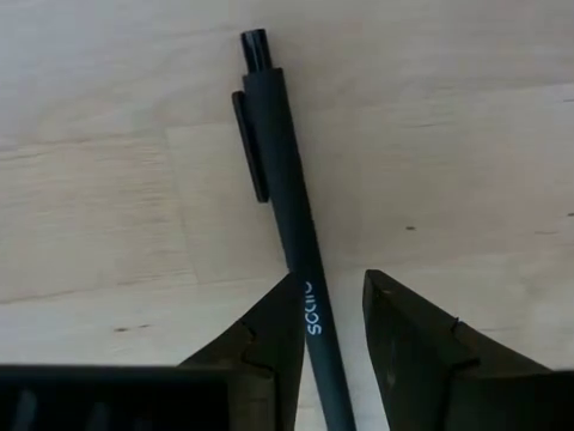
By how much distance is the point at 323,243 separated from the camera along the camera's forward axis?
11.5cm

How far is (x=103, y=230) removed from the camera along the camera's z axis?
11.3 cm

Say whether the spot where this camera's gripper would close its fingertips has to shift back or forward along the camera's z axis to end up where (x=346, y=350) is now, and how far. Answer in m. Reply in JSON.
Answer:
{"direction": "forward", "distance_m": 0.018}

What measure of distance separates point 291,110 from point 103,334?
0.093m

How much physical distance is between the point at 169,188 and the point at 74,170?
0.026 meters

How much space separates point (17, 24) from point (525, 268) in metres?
0.156

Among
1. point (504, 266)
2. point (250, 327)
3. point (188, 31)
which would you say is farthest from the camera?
point (504, 266)

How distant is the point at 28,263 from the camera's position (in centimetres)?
11.6

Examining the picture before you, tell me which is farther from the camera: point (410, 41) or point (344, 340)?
point (344, 340)

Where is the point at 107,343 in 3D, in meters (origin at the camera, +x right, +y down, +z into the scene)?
(-0.059, 0.042, 0.126)

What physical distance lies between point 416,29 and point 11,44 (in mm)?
101

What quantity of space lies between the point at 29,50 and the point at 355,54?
0.270ft

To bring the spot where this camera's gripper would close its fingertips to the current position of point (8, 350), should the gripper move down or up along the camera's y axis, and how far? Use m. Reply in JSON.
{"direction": "down", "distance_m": 0.024}

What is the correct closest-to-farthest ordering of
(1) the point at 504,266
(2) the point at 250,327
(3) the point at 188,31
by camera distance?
(2) the point at 250,327, (3) the point at 188,31, (1) the point at 504,266

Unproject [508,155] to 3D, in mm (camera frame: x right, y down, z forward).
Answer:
(62, -17, 107)

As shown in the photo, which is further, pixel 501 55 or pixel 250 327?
pixel 501 55

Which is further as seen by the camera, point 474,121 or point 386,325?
point 474,121

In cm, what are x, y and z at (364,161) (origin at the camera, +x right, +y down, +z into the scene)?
(2.1, -1.5, 10.7)

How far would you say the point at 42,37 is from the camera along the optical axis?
0.315 ft

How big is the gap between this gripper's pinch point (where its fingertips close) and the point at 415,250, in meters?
0.030

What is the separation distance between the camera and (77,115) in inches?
4.03

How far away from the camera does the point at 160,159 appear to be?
106 millimetres

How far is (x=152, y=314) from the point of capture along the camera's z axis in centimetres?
12.3

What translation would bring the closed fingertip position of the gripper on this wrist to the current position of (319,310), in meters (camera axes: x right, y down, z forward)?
(-0.001, 0.008, 0.004)

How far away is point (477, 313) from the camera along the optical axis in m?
0.124

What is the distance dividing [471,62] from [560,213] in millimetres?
53

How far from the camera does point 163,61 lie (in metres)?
0.098
